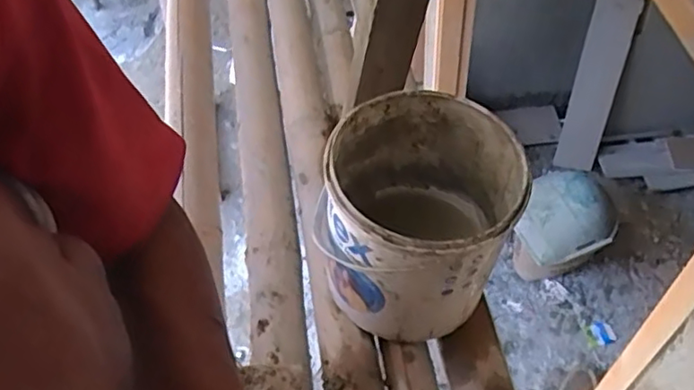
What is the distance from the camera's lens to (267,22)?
3.420ft

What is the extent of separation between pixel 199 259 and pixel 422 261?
0.617 feet

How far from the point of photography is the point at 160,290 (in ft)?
1.21

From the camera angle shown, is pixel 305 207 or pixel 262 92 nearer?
pixel 305 207

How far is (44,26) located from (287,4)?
85.9 cm

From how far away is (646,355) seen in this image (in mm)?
836

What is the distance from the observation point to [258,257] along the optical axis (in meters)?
0.75

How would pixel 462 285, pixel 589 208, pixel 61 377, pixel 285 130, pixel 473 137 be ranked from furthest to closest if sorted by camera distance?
pixel 589 208 → pixel 285 130 → pixel 473 137 → pixel 462 285 → pixel 61 377

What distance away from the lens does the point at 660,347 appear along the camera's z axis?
79.8cm

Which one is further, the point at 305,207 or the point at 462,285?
the point at 305,207

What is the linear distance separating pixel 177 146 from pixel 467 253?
0.25m

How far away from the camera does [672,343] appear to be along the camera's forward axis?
753 millimetres

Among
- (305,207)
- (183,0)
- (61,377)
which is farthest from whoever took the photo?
(183,0)

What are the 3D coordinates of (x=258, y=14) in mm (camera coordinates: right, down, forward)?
(-153, -312, 1065)

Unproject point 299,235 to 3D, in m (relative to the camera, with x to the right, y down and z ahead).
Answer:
(-0.059, 0.051, 0.774)

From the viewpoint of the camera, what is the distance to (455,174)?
2.239 ft

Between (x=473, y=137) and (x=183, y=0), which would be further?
(x=183, y=0)

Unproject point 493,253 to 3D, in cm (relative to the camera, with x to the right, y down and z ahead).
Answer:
(13.0, 5.2, 54.8)

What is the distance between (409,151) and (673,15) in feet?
1.01

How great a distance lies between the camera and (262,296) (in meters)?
0.71

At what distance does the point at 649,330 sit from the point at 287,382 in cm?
51.3

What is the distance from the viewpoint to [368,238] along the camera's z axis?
0.51 metres

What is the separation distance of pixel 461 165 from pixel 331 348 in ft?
0.78
